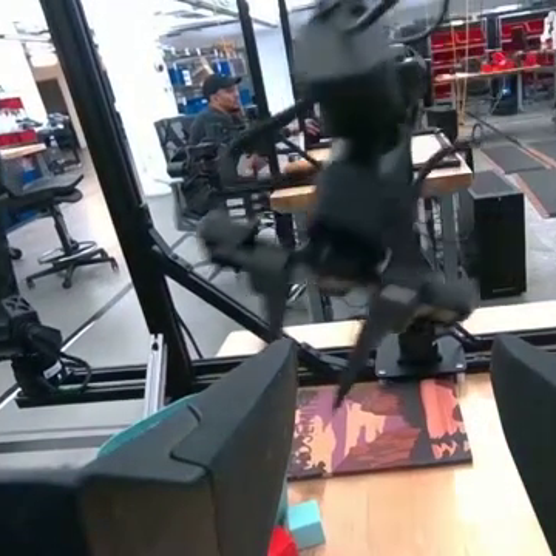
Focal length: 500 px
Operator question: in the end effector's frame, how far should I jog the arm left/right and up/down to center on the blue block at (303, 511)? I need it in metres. Left by 0.06 m, down by 0.33 m
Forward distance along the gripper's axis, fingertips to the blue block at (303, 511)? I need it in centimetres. 28 cm
